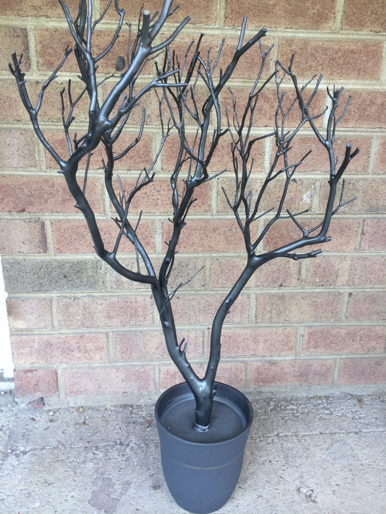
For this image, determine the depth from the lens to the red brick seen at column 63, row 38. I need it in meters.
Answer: 1.053 meters or so.
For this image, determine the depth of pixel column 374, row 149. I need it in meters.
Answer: 1.151 meters or so.
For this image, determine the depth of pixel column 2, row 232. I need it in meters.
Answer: 1.138 meters or so.
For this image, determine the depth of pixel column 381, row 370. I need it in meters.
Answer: 1.289 meters or so.
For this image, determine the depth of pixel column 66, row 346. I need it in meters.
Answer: 1.214 meters or so.
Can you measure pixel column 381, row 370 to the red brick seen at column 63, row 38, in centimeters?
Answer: Somewhere around 90.0 centimeters.
